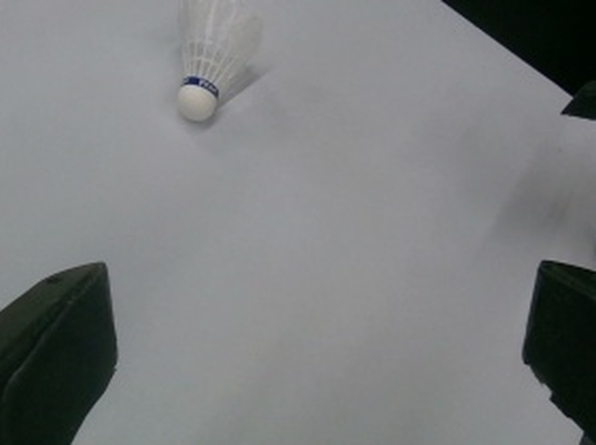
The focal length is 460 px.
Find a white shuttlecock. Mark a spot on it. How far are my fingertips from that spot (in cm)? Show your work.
Where the fingertips would meet: pixel (313, 285), depth ≈ 11.4 cm
White shuttlecock: pixel (219, 26), depth ≈ 30.4 cm
Forward = object depth - fingertip depth = 30.4 - 11.4 = 19.0 cm
Right of the fingertips ≈ -4.6 cm
Down from the fingertips ≈ -15.9 cm
Straight-line distance = √(forward² + right² + down²) = √(19.0² + (-4.6)² + (-15.9)²) = 25.2 cm
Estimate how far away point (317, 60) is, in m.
0.38
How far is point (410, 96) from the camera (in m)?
0.39
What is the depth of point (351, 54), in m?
0.39
